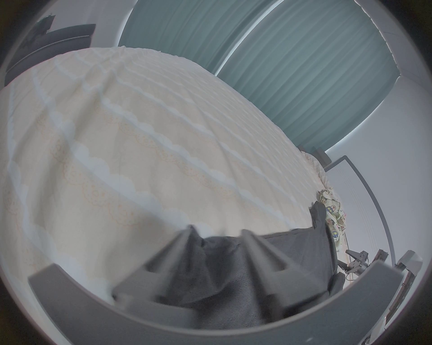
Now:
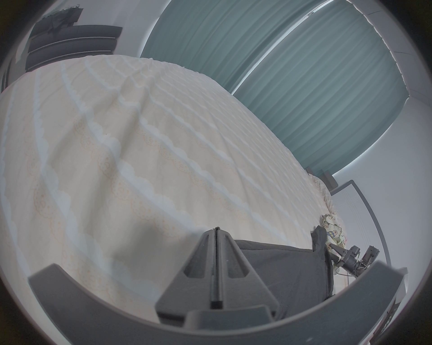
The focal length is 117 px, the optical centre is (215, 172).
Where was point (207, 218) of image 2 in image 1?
[179, 199]
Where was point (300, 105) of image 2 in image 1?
[287, 83]
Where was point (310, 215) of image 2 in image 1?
[306, 191]
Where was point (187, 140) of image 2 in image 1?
[155, 115]
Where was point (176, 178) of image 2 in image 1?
[138, 155]
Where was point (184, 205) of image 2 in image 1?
[147, 185]
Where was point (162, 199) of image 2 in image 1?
[118, 179]
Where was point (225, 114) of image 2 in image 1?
[205, 91]
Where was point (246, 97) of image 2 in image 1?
[230, 78]
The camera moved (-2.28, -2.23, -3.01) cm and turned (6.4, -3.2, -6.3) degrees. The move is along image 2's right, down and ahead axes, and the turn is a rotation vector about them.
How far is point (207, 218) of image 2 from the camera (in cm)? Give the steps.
Same point in image 1: (179, 199)
Lens distortion: small
Corrected for the turn = (179, 199) rotated by (-6.4, 3.2, 6.3) degrees = (182, 209)
Disparity in x = 182 - 207 = -25 px
Pixels from centre = 182 - 215 = -33 px
Depth = (focal length × move right - pixels from centre × move ahead) / disparity = (117 × (-2.28) - (-33) × (-3.01)) / (-25) = (-266.76 - 99.33) / (-25) = -366.09 / (-25) = 14.6 cm
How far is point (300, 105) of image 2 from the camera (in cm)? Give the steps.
Same point in image 1: (287, 83)
Lens distortion: too large to triangulate
Estimated depth ≈ 107.6 cm
